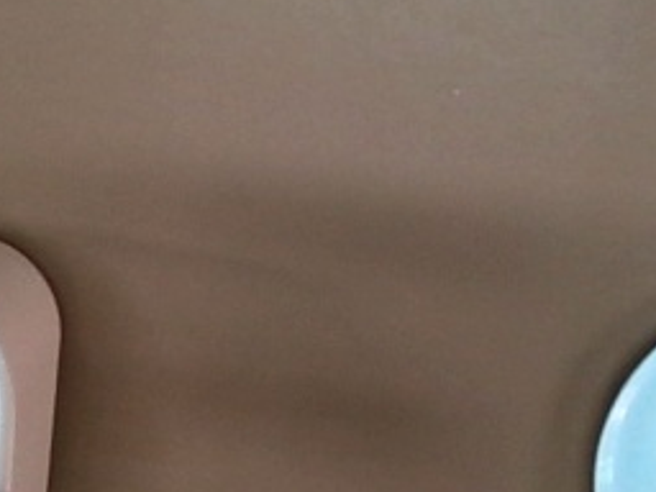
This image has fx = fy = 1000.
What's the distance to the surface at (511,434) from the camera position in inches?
Estimated at 19.0 inches.
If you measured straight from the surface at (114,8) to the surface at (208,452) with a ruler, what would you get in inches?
Around 8.7 inches, point to point.
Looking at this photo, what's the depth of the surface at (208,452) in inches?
Estimated at 19.5 inches.
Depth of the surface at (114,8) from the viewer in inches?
It's 18.1 inches away.
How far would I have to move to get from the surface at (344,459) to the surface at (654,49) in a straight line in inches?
approx 9.5 inches
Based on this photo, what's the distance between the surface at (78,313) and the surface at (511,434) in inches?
Approximately 8.7 inches.
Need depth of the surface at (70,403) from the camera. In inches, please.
Depth: 19.5 inches.
